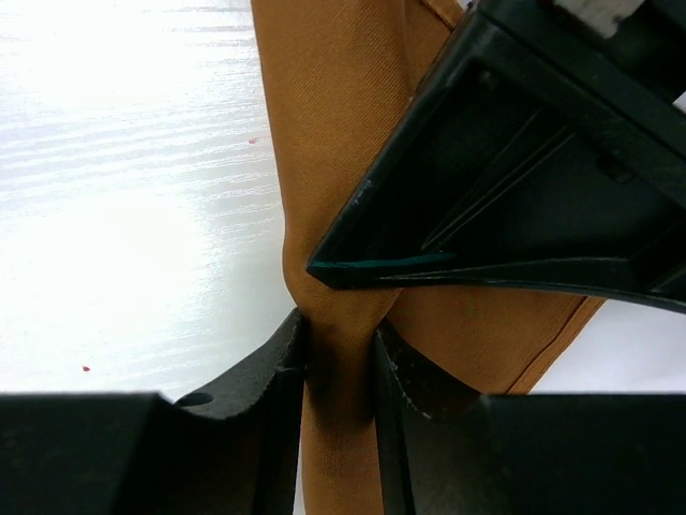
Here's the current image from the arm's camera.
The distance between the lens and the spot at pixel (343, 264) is 11.6 centimetres.
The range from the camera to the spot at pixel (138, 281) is 13.9 centimetres.
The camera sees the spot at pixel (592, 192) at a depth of 8.6 centimetres.
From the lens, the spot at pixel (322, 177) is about 12.3 centimetres away.
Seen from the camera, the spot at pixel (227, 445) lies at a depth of 5.0 centimetres.
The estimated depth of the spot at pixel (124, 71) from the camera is 12.4 centimetres.
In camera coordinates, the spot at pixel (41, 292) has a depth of 13.4 centimetres.
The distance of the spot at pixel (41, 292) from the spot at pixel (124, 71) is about 7.5 centimetres.
